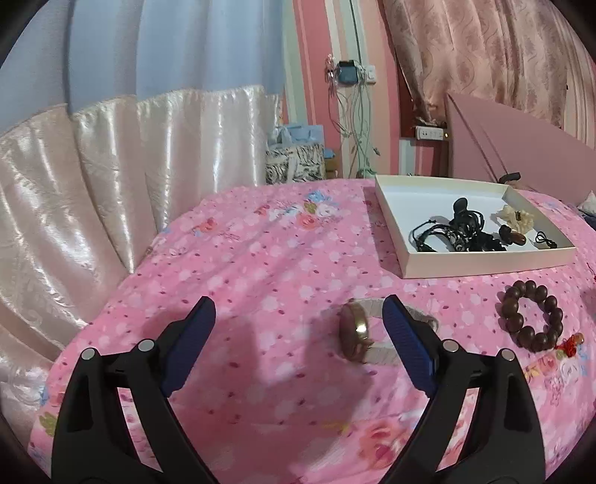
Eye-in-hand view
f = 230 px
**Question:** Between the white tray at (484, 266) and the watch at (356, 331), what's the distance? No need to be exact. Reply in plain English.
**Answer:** Roughly 18 cm.

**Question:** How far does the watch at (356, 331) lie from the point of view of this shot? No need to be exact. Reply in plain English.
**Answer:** Estimated at 14 cm.

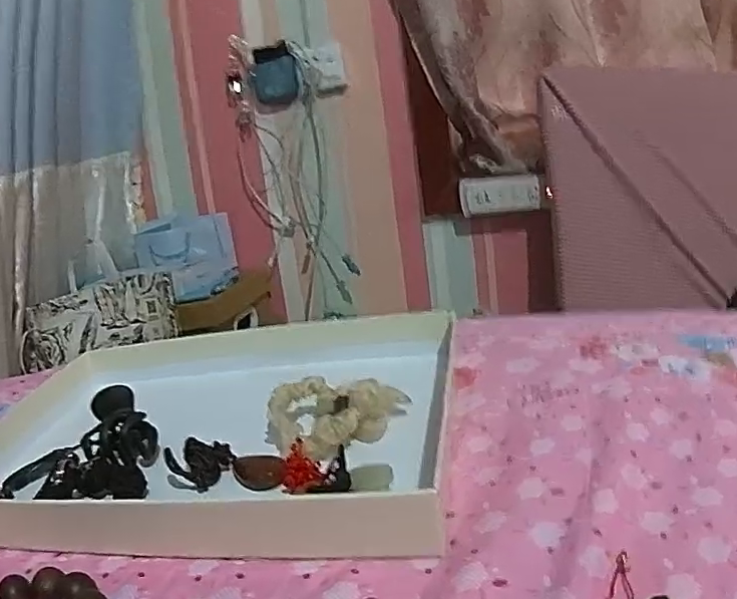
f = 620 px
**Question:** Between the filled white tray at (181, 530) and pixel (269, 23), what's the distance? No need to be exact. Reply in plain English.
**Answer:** Roughly 107 cm.

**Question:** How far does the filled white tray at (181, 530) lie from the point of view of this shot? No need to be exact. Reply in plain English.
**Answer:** Estimated at 26 cm.

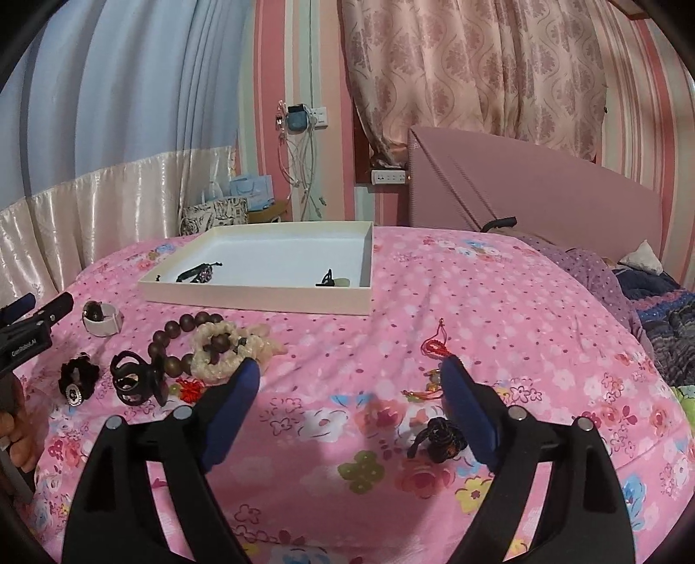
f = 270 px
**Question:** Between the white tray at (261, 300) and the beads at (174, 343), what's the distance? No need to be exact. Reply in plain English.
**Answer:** Roughly 11 cm.

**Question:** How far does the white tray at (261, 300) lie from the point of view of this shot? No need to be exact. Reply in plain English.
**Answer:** Estimated at 29 cm.

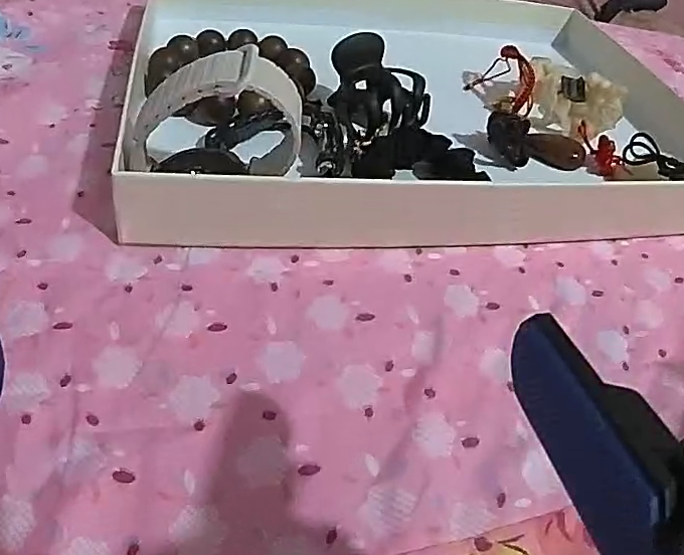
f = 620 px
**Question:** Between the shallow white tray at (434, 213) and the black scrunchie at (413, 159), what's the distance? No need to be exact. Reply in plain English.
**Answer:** Roughly 5 cm.

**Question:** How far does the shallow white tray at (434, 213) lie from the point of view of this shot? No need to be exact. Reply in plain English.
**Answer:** Estimated at 24 cm.

